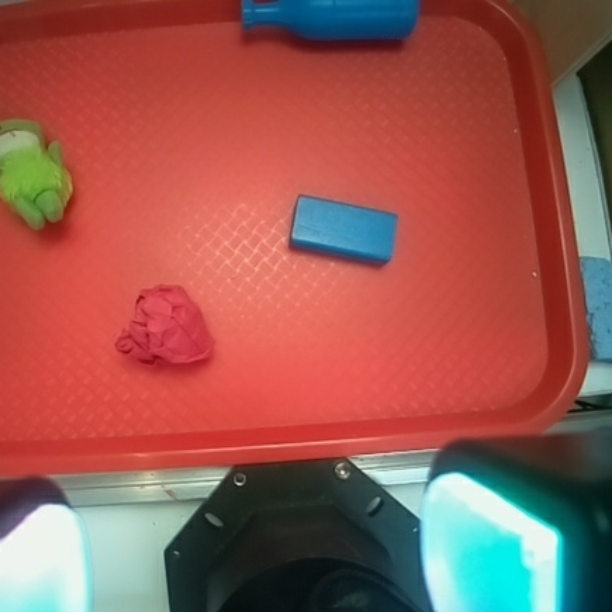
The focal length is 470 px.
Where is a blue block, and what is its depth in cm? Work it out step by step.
Position in the image: (345, 227)
Endpoints: (293, 220), (394, 241)
Span in the image = √((394 − 293)² + (241 − 220)²) = 103 px
True span ≈ 6.0 cm
Depth = focal length × true span ÷ span in the image = 470 × 6.0 ÷ 103 = 27.4 cm
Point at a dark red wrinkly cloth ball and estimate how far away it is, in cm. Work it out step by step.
Position in the image: (166, 325)
Endpoints: (128, 325), (206, 325)
Span in the image = 206 − 128 = 78 px
True span ≈ 4.1 cm
Depth = focal length × true span ÷ span in the image = 470 × 4.1 ÷ 78 = 24.7 cm
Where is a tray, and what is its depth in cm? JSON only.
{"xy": [255, 435], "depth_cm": 26.7}
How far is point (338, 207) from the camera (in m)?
0.27
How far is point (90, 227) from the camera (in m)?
0.28
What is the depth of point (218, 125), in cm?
29.0
